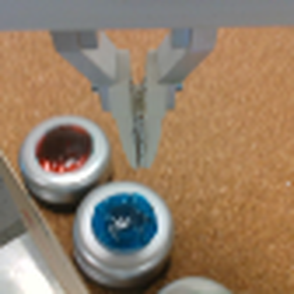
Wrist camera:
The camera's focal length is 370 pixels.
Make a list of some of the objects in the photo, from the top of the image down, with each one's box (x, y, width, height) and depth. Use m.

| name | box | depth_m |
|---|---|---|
| silver jar with blue lid | [18, 116, 94, 90] | 0.266 |
| silver jar with blue lid | [74, 182, 101, 105] | 0.229 |

